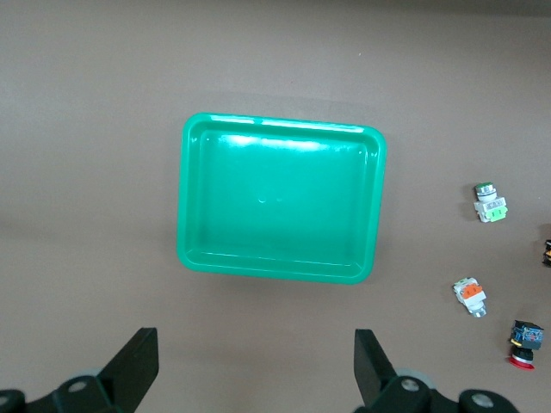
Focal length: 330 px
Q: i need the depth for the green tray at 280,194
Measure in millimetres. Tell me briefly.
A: From the lens, the green tray at 280,194 is about 576 mm away.
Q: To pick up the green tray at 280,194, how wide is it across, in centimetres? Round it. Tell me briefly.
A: The real-world width of the green tray at 280,194 is close to 33 cm.
